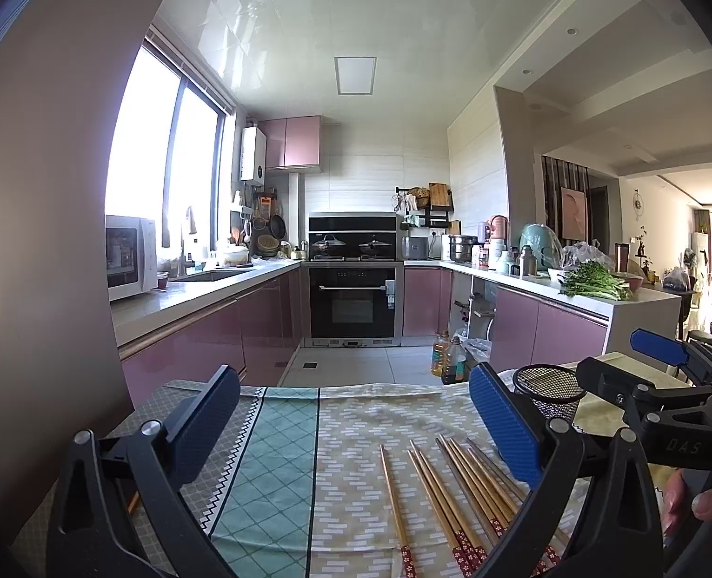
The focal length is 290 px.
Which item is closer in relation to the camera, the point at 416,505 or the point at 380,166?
the point at 416,505

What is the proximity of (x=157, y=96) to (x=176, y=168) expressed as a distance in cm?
55.0

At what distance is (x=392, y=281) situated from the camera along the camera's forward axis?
2483 millimetres

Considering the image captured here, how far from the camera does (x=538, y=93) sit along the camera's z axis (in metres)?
1.722

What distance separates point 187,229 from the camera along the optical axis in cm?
124.8

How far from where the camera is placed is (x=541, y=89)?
164.4 centimetres

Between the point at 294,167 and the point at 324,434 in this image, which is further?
the point at 294,167

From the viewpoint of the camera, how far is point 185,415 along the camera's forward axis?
7.2cm

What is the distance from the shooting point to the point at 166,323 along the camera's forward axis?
59.2 cm

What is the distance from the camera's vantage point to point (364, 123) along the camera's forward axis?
9.007 feet

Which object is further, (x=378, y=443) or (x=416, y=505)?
(x=378, y=443)

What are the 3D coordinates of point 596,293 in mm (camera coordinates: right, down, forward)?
(804, 19, 706)

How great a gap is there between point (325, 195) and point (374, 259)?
0.971m

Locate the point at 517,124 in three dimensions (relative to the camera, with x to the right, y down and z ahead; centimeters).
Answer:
(122.7, -123.7, 164.6)

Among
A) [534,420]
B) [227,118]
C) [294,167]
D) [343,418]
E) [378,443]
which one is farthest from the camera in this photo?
[294,167]

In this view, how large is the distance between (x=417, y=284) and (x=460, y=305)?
496 mm

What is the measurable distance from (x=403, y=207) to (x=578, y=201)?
256.0cm

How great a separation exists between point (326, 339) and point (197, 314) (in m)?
1.855

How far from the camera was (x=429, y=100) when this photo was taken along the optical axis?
6.987 feet

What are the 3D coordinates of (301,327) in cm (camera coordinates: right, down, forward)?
(-49.3, 34.9, 253.1)

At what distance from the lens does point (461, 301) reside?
208.3cm

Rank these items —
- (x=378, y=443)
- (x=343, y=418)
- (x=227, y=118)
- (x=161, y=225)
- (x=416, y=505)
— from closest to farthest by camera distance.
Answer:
1. (x=416, y=505)
2. (x=378, y=443)
3. (x=343, y=418)
4. (x=161, y=225)
5. (x=227, y=118)

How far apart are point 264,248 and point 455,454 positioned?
106.73 inches
